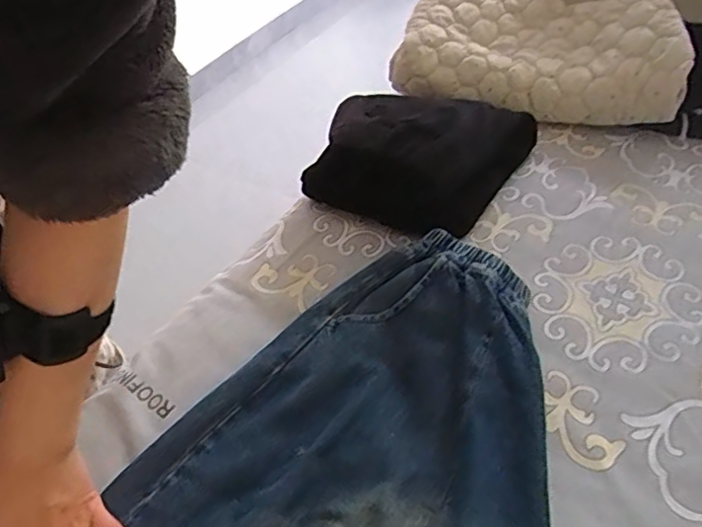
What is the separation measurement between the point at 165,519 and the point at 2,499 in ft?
0.395

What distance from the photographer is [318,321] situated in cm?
58.4

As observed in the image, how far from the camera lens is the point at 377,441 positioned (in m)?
0.511

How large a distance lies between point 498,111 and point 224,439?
522mm

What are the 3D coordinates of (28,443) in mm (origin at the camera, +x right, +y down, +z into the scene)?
(-220, 122, 397)

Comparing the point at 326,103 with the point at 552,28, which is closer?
the point at 552,28

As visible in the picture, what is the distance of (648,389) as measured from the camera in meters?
0.559

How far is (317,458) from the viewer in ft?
1.655

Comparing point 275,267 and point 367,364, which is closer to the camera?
point 367,364

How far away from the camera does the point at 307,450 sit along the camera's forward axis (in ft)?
1.672

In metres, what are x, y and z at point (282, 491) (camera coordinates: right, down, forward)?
(-0.056, 0.182, 0.487)

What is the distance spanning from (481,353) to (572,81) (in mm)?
448

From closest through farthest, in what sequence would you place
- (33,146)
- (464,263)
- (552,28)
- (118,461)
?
(33,146) → (118,461) → (464,263) → (552,28)

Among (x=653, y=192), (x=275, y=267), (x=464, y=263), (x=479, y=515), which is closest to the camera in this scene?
(x=479, y=515)

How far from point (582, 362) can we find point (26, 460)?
1.547ft

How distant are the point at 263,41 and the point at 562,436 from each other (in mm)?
2218

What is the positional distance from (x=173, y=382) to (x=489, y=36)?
654 millimetres

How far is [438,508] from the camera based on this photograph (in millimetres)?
455

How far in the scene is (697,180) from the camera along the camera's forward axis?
758 mm

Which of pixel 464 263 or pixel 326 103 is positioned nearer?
pixel 464 263

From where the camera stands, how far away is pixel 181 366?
0.581m

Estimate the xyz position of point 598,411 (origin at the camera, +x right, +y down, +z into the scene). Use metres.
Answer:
(0.213, 0.127, 0.549)

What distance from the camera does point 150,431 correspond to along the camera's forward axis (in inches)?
20.84
